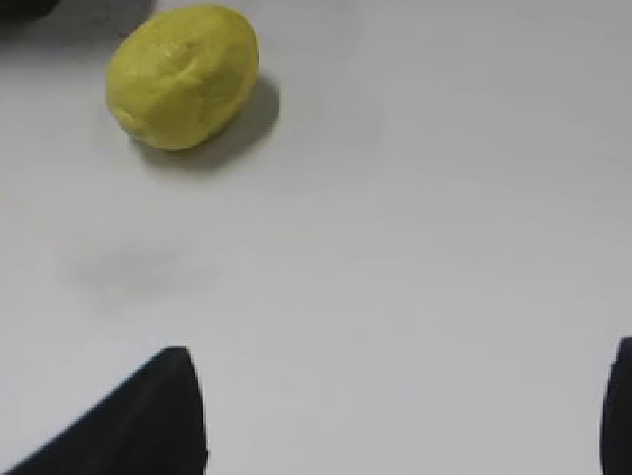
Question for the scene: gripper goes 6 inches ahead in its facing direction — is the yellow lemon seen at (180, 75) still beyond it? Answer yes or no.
Yes.
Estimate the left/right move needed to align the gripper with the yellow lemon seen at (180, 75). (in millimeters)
left by 118
